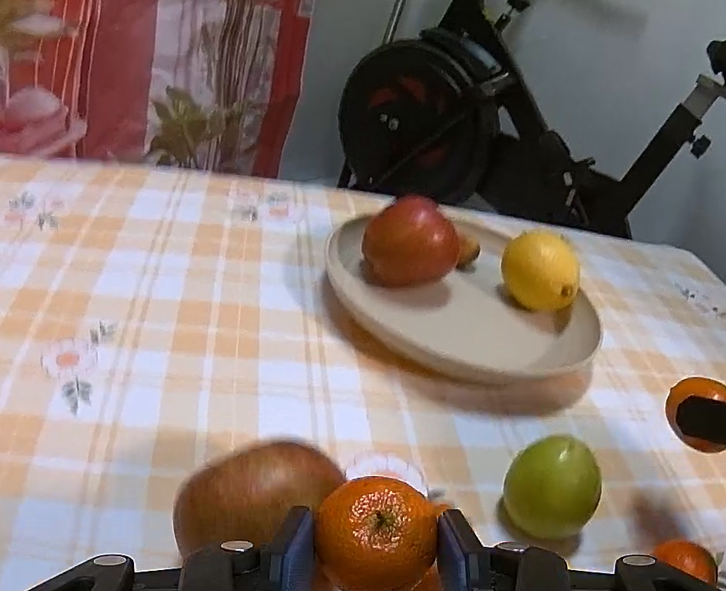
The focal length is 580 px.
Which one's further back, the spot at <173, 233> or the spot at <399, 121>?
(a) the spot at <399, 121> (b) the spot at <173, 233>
a
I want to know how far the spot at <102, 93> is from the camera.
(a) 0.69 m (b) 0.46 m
a
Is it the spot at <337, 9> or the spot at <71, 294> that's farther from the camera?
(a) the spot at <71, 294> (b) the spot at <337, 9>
b
